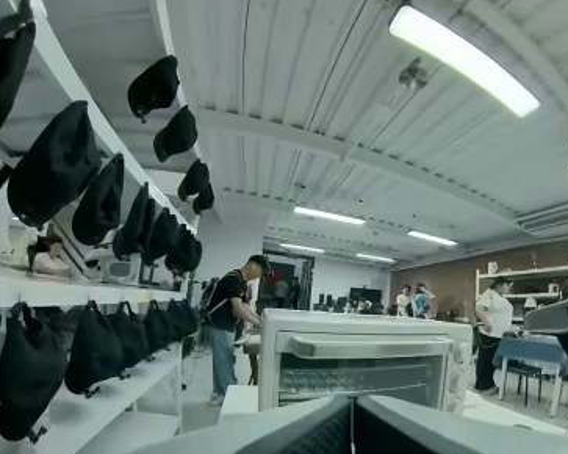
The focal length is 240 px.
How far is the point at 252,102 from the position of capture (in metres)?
2.42

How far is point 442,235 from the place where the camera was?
411.7 centimetres

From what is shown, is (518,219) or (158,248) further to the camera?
(518,219)

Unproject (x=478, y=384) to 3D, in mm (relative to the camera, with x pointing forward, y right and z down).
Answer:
(1853, 2368, 1917)

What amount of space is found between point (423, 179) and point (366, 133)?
0.99 metres

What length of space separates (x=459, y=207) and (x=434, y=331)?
400.8cm

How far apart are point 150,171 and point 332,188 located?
268.1 cm

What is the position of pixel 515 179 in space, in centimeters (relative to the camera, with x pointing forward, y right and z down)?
(224.8, 296.6, -83.8)

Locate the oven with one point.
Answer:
(359, 356)

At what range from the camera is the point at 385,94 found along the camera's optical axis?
169.2cm

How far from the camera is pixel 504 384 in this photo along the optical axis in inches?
59.64

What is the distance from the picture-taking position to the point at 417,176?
8.982 feet

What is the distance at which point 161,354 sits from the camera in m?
1.42

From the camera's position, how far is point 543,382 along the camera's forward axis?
4.972 ft

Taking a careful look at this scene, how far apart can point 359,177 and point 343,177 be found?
229 mm

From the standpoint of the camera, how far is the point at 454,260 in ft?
13.93

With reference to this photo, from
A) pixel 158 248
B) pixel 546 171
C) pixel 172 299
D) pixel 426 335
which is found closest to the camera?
pixel 426 335

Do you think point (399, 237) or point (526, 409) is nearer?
point (526, 409)
